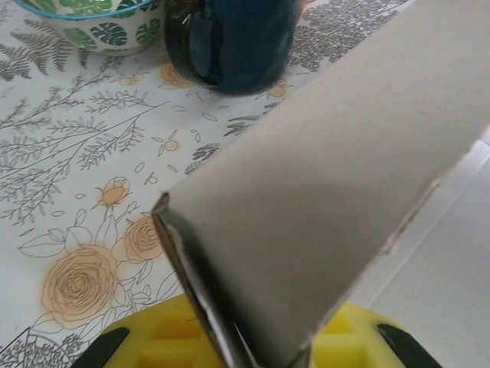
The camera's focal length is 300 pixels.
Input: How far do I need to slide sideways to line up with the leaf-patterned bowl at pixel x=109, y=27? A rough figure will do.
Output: left by 10 cm
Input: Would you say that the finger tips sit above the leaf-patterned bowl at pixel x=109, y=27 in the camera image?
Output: no
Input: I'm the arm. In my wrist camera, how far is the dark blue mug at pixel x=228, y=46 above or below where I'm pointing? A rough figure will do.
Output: up by 7 cm
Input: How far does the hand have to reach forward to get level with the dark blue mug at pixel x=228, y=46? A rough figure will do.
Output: 13 cm
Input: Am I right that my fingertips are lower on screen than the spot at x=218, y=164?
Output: yes
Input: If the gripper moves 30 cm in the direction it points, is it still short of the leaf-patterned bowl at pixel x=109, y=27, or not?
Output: no
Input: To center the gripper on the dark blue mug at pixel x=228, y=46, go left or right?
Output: left
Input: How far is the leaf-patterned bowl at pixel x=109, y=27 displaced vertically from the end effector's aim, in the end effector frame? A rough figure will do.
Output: up by 8 cm
